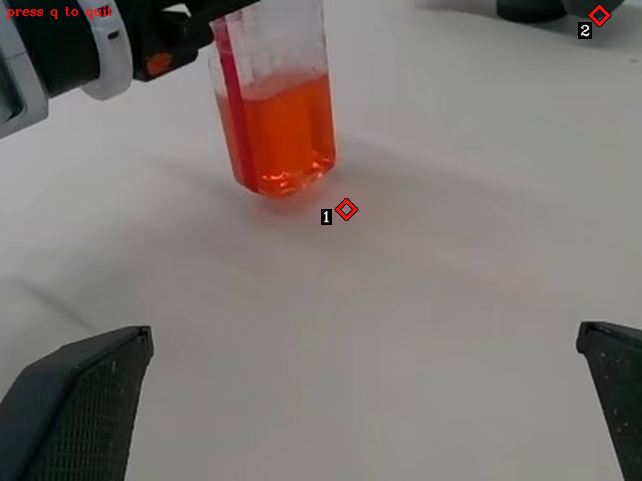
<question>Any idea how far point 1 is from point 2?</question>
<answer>I get 27.9 centimeters.</answer>
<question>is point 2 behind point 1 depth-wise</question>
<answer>yep</answer>
